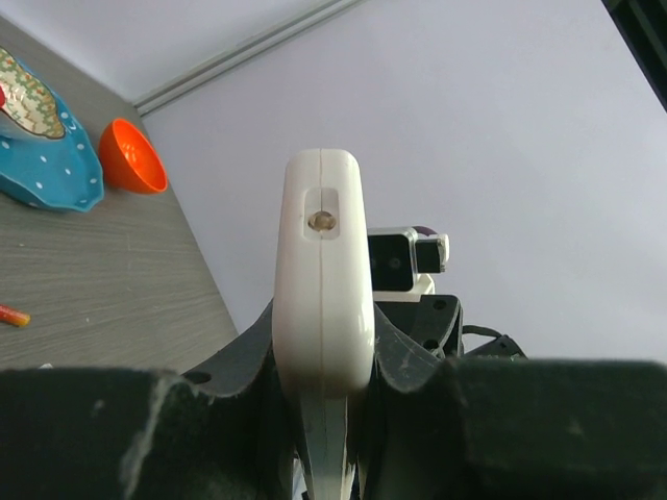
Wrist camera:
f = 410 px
(1) Which has more distance from the camera: the spot at (x=184, y=88) or the spot at (x=399, y=310)?
Solution: spot at (x=184, y=88)
(2) please estimate depth for the spot at (x=250, y=67)
Measure in millimeters. Digits only.
Solution: 833
(3) is the spot at (x=620, y=122) closer than 500 millimetres to the camera
Answer yes or no.
Solution: No
